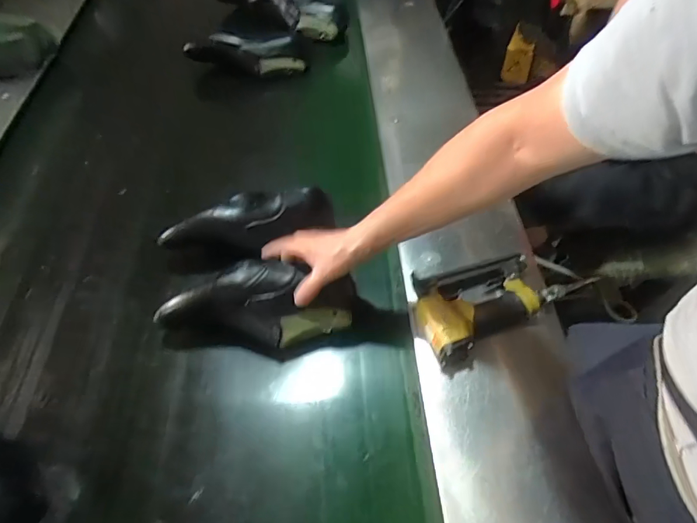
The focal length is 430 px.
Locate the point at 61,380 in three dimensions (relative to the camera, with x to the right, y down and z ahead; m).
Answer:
(-0.429, 0.178, 0.642)

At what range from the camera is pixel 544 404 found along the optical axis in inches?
24.18

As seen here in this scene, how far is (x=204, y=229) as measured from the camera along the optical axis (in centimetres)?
68.3

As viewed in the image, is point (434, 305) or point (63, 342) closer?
point (434, 305)

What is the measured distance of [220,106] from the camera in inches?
49.57

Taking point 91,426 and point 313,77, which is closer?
point 91,426

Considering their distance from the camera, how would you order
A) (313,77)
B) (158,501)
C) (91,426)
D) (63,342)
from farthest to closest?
1. (313,77)
2. (63,342)
3. (91,426)
4. (158,501)

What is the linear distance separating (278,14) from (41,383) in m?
1.109

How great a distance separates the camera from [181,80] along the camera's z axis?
123.5cm

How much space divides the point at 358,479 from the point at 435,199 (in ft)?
1.195

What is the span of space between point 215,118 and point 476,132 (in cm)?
105.9

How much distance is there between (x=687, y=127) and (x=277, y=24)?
4.344 ft

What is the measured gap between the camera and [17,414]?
0.618m

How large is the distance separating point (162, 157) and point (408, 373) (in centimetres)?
115.7

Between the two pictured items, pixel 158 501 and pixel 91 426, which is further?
pixel 91 426

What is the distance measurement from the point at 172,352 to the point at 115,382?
3.50 inches

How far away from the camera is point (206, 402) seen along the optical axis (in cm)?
59.5

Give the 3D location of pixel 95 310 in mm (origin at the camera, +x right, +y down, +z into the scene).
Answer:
(-408, 79, 692)

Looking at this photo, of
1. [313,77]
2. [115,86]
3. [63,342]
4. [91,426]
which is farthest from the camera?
[115,86]

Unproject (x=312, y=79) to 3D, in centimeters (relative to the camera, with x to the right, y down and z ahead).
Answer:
(-9.4, -46.7, 110.4)

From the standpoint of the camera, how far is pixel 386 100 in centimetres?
103.5

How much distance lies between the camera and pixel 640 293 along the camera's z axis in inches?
47.33

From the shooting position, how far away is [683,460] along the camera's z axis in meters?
0.331
